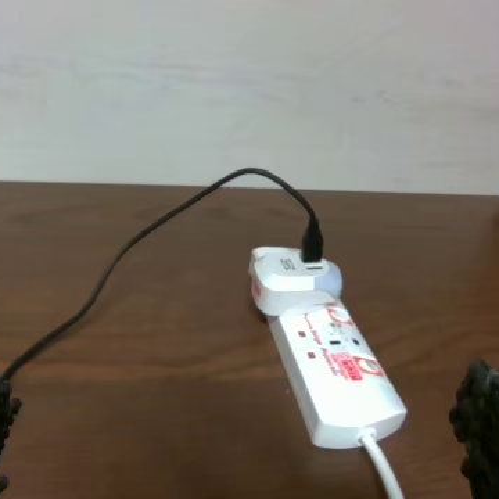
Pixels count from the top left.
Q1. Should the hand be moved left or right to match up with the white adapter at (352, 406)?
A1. right

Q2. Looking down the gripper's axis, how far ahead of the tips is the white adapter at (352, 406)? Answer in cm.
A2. 14.5 cm

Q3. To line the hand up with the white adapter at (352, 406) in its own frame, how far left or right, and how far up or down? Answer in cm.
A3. 8.3 cm right, then 13.9 cm down

